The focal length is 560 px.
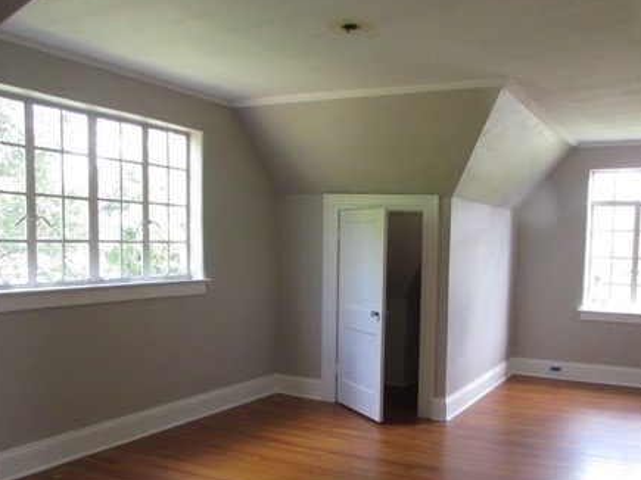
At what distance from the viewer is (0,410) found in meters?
3.38

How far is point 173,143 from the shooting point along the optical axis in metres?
4.59

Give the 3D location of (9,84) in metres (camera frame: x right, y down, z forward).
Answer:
(-1.81, -0.91, 3.38)

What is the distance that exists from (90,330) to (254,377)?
188 cm

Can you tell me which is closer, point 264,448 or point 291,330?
point 264,448

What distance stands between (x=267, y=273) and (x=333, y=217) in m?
0.86

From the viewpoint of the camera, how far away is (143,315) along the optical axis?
13.9 feet

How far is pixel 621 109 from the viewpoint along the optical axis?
4462 millimetres

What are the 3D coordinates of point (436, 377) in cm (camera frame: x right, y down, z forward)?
(102, 121, 482)

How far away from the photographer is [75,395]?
12.5ft

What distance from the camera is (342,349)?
525cm

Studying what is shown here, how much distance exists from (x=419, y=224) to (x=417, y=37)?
9.11ft

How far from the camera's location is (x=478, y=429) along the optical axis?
4541 mm

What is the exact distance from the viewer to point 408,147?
176 inches

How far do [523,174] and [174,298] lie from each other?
3594mm

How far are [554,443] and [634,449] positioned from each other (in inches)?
23.0

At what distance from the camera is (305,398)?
541 cm

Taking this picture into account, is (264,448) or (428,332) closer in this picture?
(264,448)

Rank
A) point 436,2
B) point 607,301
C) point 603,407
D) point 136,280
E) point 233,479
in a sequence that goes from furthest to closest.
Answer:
point 607,301, point 603,407, point 136,280, point 233,479, point 436,2

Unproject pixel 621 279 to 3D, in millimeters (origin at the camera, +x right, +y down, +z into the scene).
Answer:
(3423, 445, 6199)

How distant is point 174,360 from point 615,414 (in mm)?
3964

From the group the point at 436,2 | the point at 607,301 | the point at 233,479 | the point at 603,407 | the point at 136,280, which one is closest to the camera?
the point at 436,2

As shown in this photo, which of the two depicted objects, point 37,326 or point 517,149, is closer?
point 37,326
